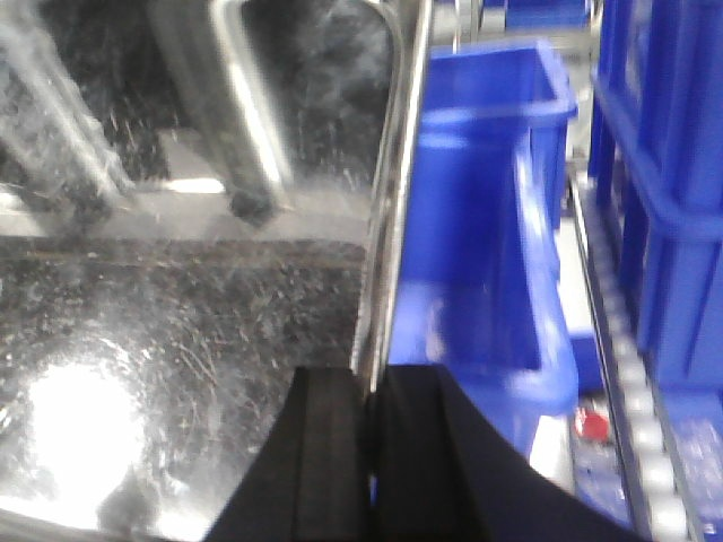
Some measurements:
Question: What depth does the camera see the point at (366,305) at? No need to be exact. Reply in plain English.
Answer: I'd estimate 0.13 m.

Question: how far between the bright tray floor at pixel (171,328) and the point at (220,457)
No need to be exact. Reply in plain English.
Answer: Roughly 0.06 m.

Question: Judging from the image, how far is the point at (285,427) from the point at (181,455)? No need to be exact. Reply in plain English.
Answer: ~0.10 m

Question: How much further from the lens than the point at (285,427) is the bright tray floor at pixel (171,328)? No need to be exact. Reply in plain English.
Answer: Something like 0.12 m.

